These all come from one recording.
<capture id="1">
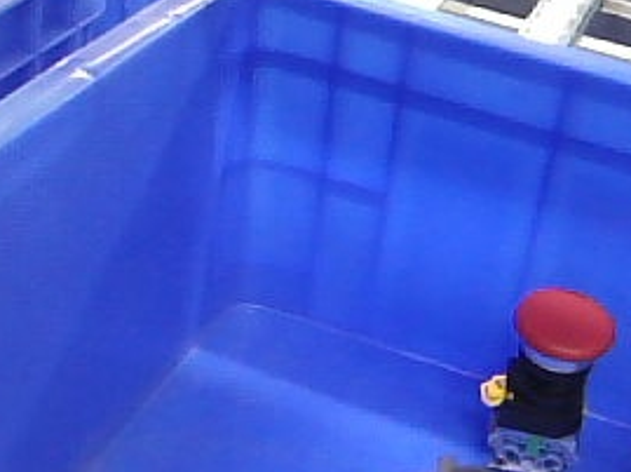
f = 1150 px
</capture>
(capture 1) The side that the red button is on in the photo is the right.
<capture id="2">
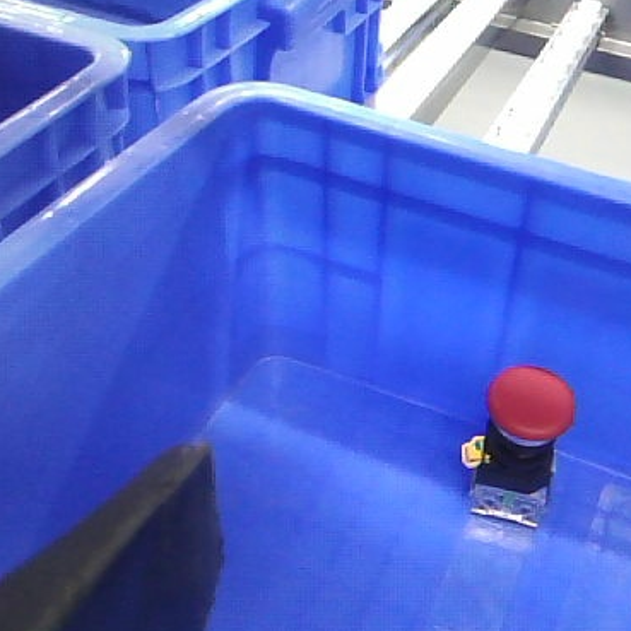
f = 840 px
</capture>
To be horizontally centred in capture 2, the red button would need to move left.
